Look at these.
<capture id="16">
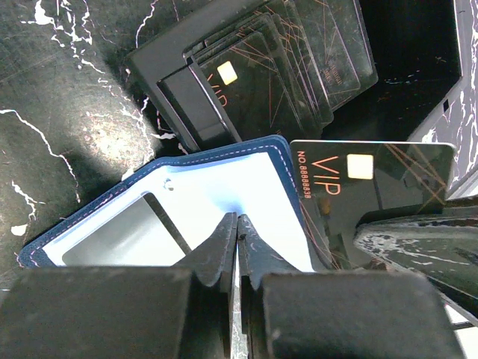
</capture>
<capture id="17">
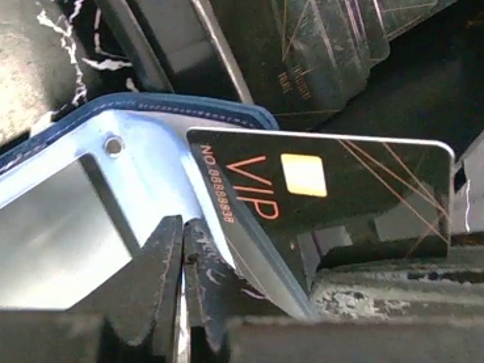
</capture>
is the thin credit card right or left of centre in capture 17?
right

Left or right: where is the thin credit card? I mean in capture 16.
right

